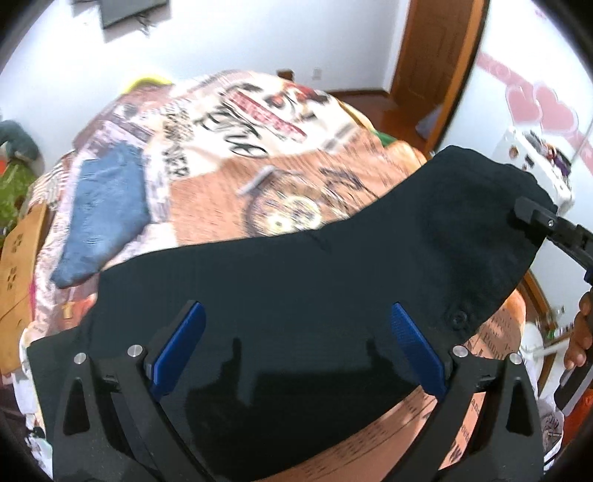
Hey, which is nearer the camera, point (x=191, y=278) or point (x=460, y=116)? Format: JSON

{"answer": "point (x=191, y=278)"}

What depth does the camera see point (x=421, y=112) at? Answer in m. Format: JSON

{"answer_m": 1.625}

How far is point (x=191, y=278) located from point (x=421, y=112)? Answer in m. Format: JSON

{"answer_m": 2.235}

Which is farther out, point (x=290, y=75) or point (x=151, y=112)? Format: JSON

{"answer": "point (x=290, y=75)"}

